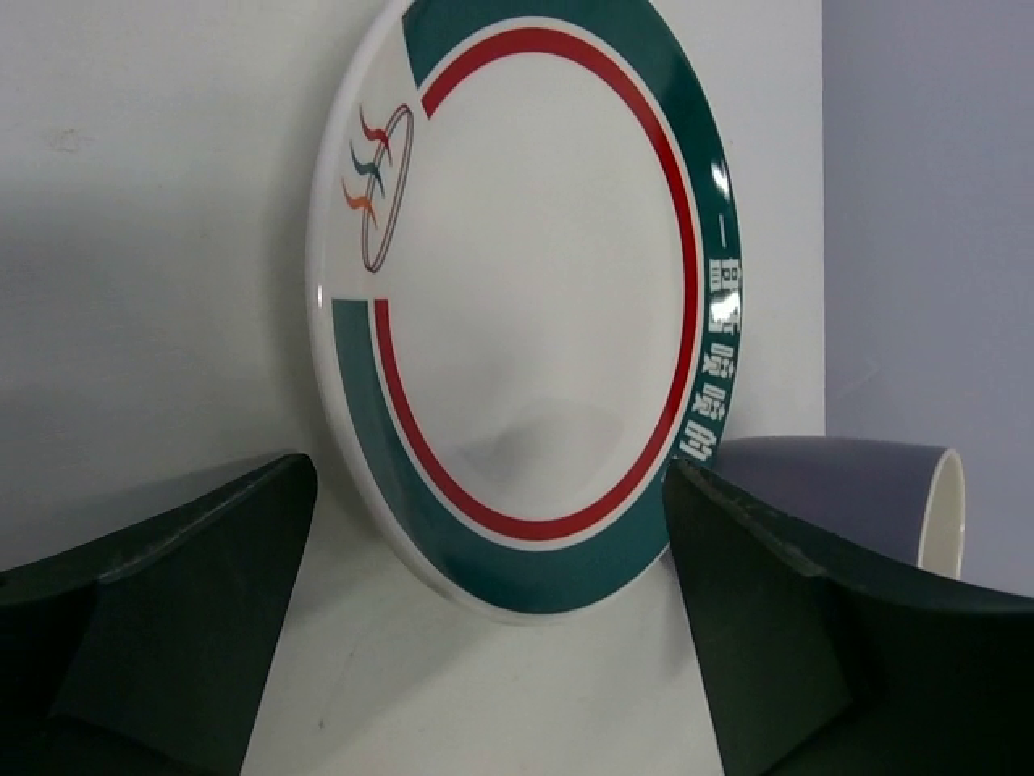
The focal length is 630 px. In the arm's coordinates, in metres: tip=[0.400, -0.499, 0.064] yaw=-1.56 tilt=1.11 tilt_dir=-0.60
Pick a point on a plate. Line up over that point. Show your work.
Plate: at (525, 278)
Going straight down, the gripper lands at: (419, 459)
Offset right in the picture: about 0.047 m
Offset up in the picture: about 0.052 m
Picture right, in the arm's axes = (cos(yaw), sin(yaw)) = (cos(-1.56), sin(-1.56)) = (0.011, -1.000)
Picture up, in the arm's axes = (-sin(yaw), cos(yaw)) = (1.000, 0.011)
Move = offset right * picture right + offset up * picture up = 0.047 * (0.011, -1.000) + 0.052 * (1.000, 0.011) = (0.053, -0.046) m
New position = tip + move = (0.400, -0.499) + (0.053, -0.046) = (0.453, -0.545) m
Distance to move = sqrt(0.053^2 + (-0.046)^2) = 0.070 m
Lined up before moving (within 0.02 m)? 0.070 >= 0.02, so no
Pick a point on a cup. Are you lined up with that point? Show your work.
Cup: at (892, 497)
Going straight down, the gripper lands at: (419, 459)
Offset right in the picture: about 0.137 m
Offset up in the picture: about -0.020 m
Picture right, in the arm's axes = (cos(yaw), sin(yaw)) = (cos(-1.56), sin(-1.56)) = (0.011, -1.000)
Picture up, in the arm's axes = (-sin(yaw), cos(yaw)) = (1.000, 0.011)
Move = offset right * picture right + offset up * picture up = 0.137 * (0.011, -1.000) + (-0.020) * (1.000, 0.011) = (-0.018, -0.137) m
New position = tip + move = (0.400, -0.499) + (-0.018, -0.137) = (0.382, -0.636) m
Distance to move = sqrt((-0.018)^2 + (-0.137)^2) = 0.138 m
Lined up (within 0.02 m)? 0.138 >= 0.02, so no
